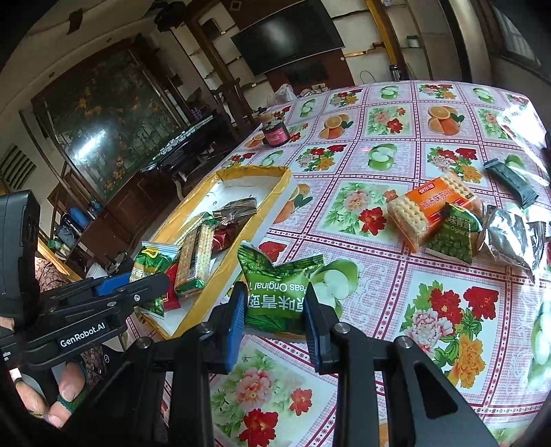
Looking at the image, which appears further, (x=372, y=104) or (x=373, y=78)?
(x=373, y=78)

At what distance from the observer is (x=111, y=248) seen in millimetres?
2192

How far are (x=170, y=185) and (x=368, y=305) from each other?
315.6 cm

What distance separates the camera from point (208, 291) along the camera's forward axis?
21.6 centimetres

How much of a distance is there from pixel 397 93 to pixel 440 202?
34.6 centimetres

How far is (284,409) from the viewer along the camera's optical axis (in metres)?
0.128

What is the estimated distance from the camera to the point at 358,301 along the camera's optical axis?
171 mm

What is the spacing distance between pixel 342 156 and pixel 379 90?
255 millimetres

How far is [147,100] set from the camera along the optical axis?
234.7cm

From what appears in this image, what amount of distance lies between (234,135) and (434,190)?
1558 millimetres

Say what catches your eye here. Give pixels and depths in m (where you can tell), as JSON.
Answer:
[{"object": "black bar", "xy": [511, 182]}, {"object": "foil packet", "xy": [510, 241]}, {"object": "orange cracker pack", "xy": [432, 210], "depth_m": 0.169}, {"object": "tray", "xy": [272, 196], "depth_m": 0.281}, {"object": "green original-flavour pea packet", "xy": [276, 287], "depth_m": 0.105}]

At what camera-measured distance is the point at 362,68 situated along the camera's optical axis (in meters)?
1.591

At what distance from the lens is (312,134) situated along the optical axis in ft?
1.460

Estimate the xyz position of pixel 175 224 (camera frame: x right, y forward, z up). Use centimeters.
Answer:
(-17.9, 36.1, 1.5)

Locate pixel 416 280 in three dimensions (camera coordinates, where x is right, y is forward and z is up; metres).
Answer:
(0.129, 0.155, -0.043)

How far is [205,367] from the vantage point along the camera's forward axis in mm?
62

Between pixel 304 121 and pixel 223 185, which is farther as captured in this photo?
pixel 304 121
